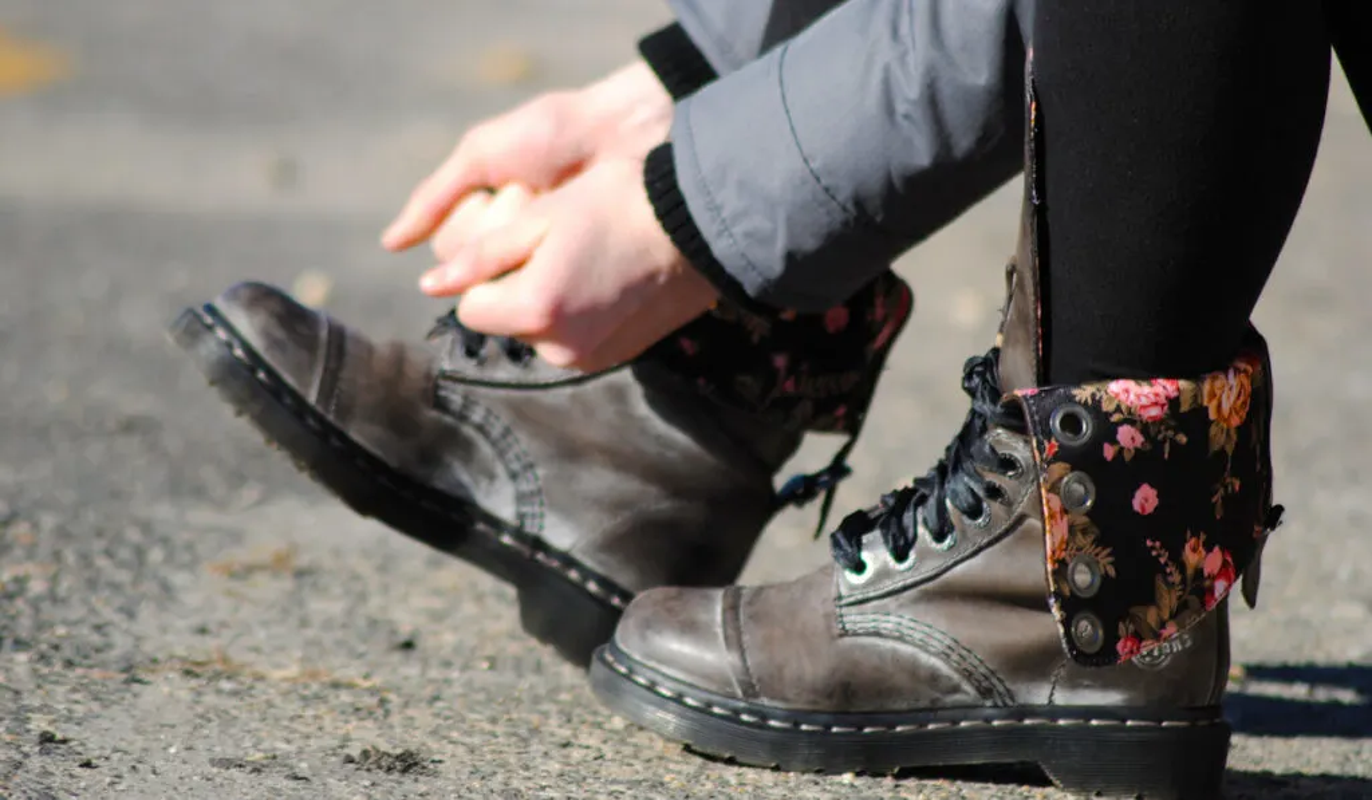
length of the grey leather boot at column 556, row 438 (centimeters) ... 30
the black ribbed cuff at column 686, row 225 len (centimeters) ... 8
